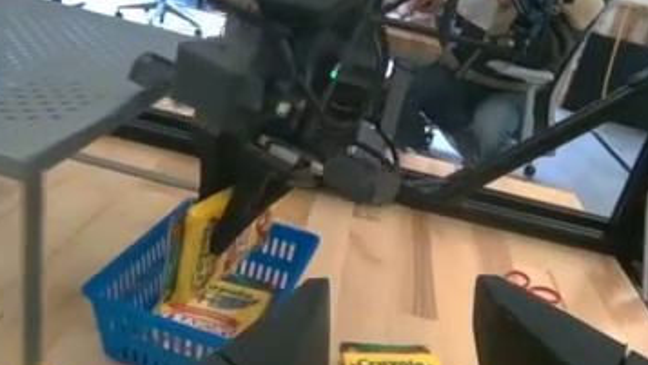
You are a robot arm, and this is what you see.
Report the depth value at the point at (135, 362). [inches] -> Somewhere near 14.8 in.
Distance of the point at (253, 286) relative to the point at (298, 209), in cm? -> About 17.6 cm.
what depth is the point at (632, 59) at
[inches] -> 130.0 in or so.
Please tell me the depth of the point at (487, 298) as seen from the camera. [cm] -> Roughly 9.6 cm from the viewpoint.
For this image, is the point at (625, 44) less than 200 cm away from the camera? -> No.
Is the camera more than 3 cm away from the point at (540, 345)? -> Yes.
